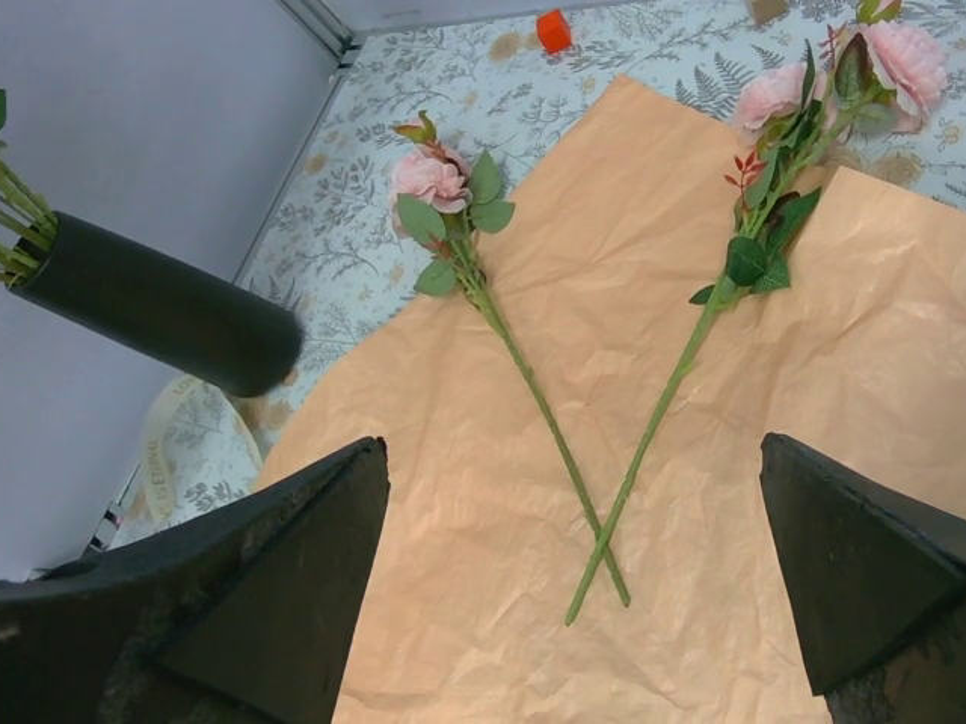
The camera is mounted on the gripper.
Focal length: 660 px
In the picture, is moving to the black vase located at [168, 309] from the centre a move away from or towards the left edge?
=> towards
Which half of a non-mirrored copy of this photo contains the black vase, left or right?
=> left
